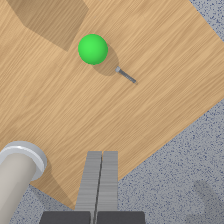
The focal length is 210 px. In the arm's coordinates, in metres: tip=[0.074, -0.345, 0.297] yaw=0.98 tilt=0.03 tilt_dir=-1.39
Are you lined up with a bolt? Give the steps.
Bolt: pixel (124, 74)
Going straight down, the gripper lands at: (116, 66)
Gap right in the image ≈ 0.012 m
Gap up in the image ≈ -0.011 m
Image right, in the arm's axes = (cos(yaw), sin(yaw)) = (cos(0.98), sin(0.98)) = (0.557, 0.830)
Image up, in the arm's axes = (-sin(yaw), cos(yaw)) = (-0.830, 0.557)
Move = gap right × image right + gap up × image up = 0.012 × (0.557, 0.830) + (-0.011) × (-0.830, 0.557) = (0.016, 0.004) m
Goal = tip + move = (0.074, -0.345) + (0.016, 0.004) = (0.090, -0.341) m
Length of the move = √(0.016² + 0.004²) = 0.016 m
Lined up (within 0.02 m)? 0.016 < 0.02, so yes
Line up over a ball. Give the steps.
Ball: pixel (93, 49)
Going straight down, the gripper lands at: (116, 66)
Gap right in the image ≈ -0.031 m
Gap up in the image ≈ 0.034 m
Image right, in the arm's axes = (cos(yaw), sin(yaw)) = (cos(0.98), sin(0.98)) = (0.557, 0.830)
Image up, in the arm's axes = (-sin(yaw), cos(yaw)) = (-0.830, 0.557)
Move = gap right × image right + gap up × image up = -0.031 × (0.557, 0.830) + 0.034 × (-0.830, 0.557) = (-0.045, -0.007) m
Goal = tip + move = (0.074, -0.345) + (-0.045, -0.007) = (0.029, -0.352) m
Length of the move = √((-0.045)² + (-0.007)²) = 0.046 m
Already lined up (within 0.02 m)? 0.046 ≥ 0.02, so no
